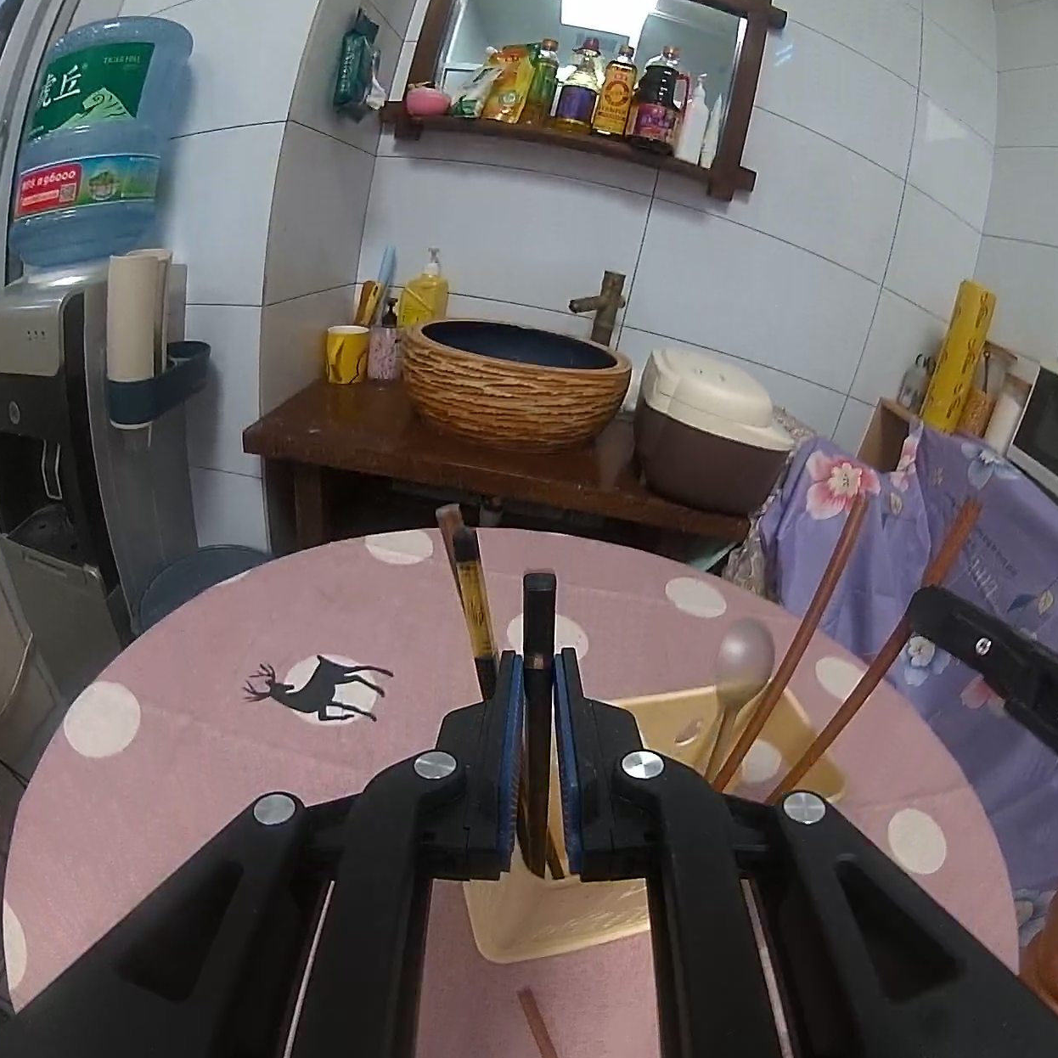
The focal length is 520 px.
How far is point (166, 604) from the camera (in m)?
0.710
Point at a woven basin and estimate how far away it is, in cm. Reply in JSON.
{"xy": [506, 385], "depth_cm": 70.7}
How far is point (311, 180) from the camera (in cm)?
67.2
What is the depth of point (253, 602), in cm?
41.2
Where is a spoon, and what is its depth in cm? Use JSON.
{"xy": [742, 669], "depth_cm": 21.5}
